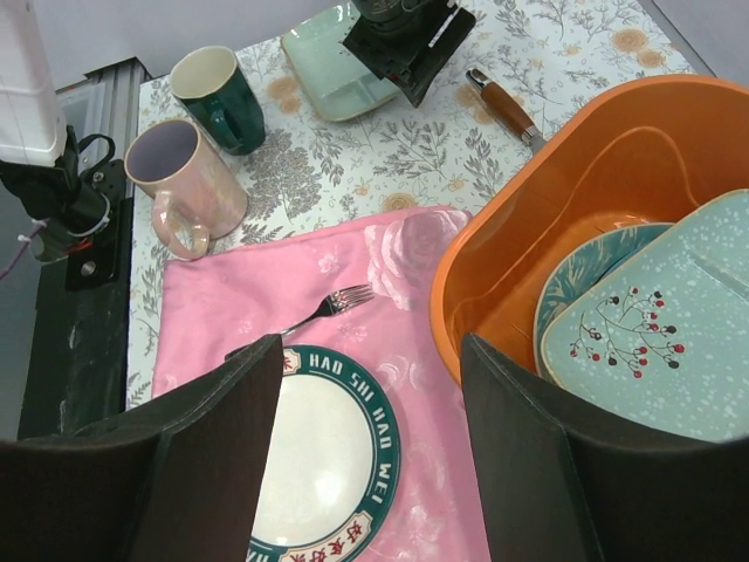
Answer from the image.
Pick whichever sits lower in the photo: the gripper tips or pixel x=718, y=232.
The gripper tips

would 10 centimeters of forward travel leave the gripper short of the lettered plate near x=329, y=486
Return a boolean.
False

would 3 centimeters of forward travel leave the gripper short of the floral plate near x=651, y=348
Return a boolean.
True

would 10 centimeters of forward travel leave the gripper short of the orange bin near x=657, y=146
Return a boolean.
True

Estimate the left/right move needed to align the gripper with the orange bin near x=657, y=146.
Right: 22.2 centimeters

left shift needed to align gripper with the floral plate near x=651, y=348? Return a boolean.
False

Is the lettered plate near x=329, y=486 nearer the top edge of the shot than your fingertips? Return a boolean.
False

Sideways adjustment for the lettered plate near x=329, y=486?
Left: 3.8 centimeters

